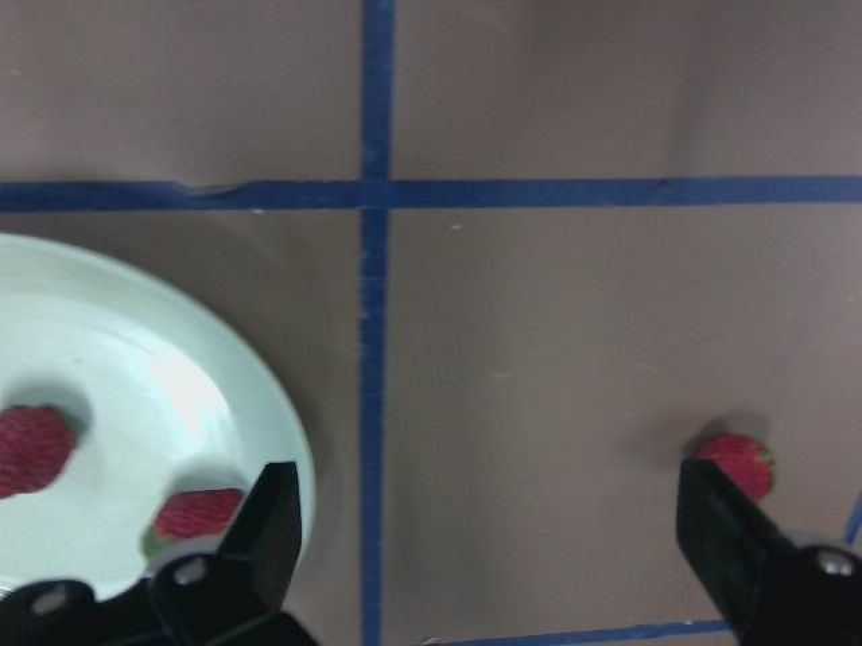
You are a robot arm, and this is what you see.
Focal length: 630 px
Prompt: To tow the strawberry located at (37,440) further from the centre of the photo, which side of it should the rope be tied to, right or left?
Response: left

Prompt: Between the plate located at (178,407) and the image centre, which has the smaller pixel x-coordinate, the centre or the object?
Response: the object

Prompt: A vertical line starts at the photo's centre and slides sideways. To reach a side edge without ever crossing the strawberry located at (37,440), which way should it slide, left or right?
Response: right

